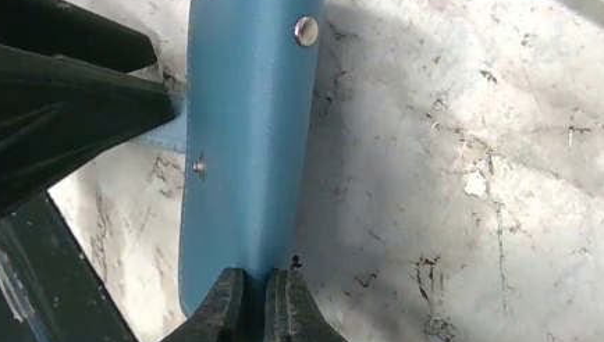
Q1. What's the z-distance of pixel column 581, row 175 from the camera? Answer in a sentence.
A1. From where the picture was taken, pixel column 581, row 175 is about 138 millimetres away.

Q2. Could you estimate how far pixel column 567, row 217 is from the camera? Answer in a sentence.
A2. The distance between the camera and pixel column 567, row 217 comes out to 140 millimetres.

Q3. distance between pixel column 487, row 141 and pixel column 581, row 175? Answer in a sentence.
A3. Between pixel column 487, row 141 and pixel column 581, row 175, the distance is 24 millimetres.

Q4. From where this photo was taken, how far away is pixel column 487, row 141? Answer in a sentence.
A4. Pixel column 487, row 141 has a depth from the camera of 152 millimetres.

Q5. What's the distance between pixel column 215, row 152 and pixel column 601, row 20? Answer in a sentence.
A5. Going straight from pixel column 215, row 152 to pixel column 601, row 20 covers 98 millimetres.

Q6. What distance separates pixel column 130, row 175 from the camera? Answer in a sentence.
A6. The range from the camera to pixel column 130, row 175 is 251 millimetres.

